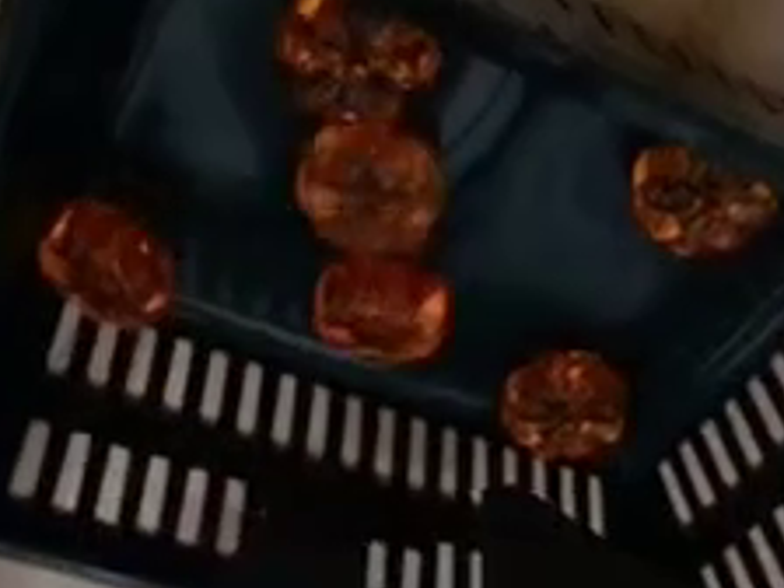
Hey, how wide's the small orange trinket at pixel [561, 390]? 2.4 centimeters
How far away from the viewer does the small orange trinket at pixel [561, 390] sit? Roughly 21.7 centimeters.
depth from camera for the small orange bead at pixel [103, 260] About 18.7 centimeters.
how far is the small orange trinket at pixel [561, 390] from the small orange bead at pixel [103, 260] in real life My estimate is 8.9 centimeters.
